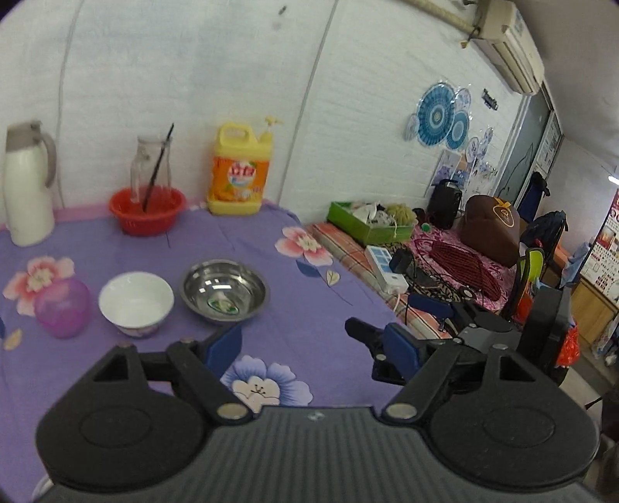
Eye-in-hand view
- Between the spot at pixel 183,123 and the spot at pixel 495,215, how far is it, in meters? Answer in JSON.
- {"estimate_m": 1.362}
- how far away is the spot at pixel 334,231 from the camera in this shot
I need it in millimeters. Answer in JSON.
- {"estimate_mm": 999}
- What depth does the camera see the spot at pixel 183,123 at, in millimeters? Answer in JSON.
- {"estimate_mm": 604}
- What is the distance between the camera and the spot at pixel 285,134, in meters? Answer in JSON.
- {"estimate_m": 0.788}
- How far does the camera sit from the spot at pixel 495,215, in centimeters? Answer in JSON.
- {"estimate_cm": 122.4}
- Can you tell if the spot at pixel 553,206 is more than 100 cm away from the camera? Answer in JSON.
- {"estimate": true}
